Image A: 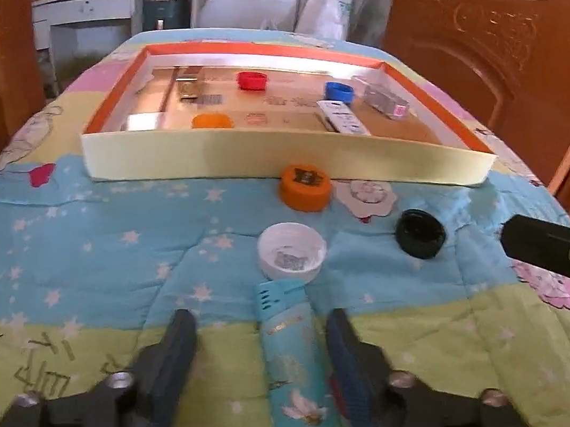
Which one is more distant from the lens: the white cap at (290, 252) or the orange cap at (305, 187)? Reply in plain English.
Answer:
The orange cap is the more distant one.
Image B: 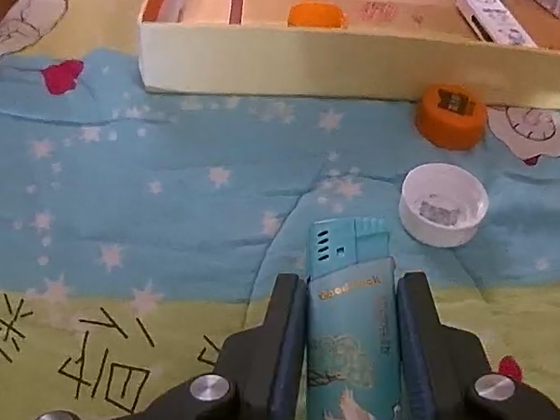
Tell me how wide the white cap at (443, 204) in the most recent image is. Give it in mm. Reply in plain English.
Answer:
The white cap at (443, 204) in the most recent image: about 30 mm.
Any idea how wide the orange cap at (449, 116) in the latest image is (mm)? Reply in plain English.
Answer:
30 mm wide.
